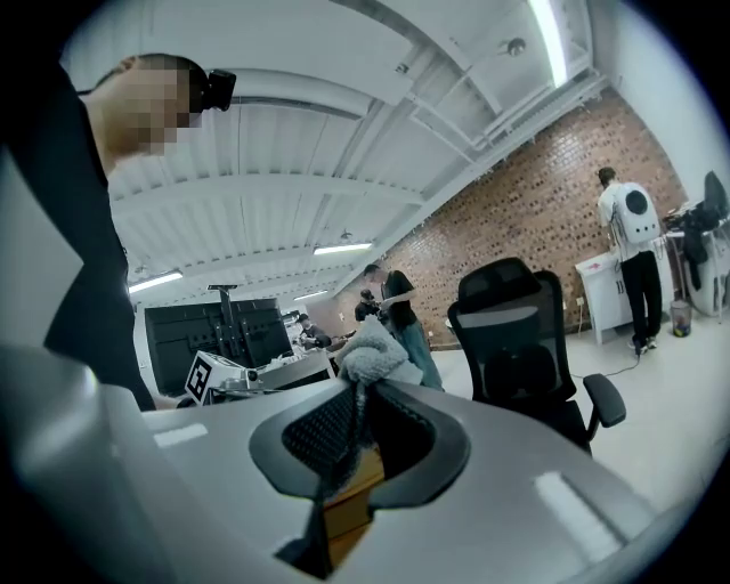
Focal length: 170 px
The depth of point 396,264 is 3765 millimeters.
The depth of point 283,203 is 1994 millimeters.
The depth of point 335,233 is 3199 millimeters.
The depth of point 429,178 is 2447 millimeters.
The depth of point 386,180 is 2266 millimeters.
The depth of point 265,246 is 2716 millimeters.
